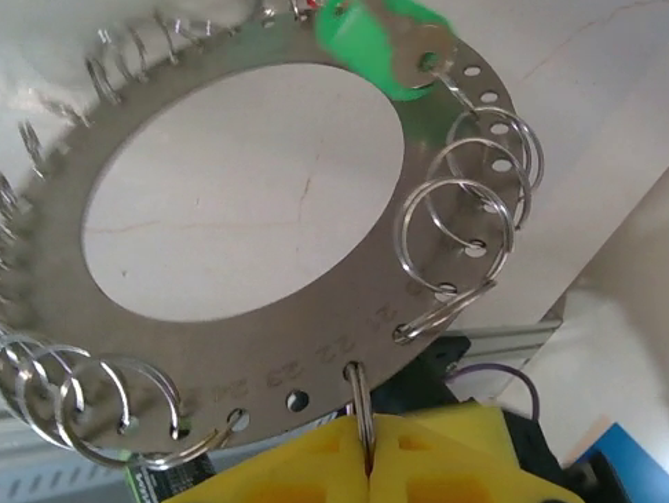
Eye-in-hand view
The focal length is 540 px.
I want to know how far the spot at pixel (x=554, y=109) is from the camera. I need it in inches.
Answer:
That's 14.4 in.
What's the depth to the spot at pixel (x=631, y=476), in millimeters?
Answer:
Maybe 617 mm.
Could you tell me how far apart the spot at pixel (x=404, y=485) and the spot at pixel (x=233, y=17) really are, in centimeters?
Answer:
Close to 19.1 cm.
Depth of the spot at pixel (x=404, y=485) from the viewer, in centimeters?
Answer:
7.0 cm.
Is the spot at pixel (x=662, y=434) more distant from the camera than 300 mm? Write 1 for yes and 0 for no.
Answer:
1
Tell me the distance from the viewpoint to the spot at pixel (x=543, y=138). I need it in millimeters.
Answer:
I'd say 383 mm.
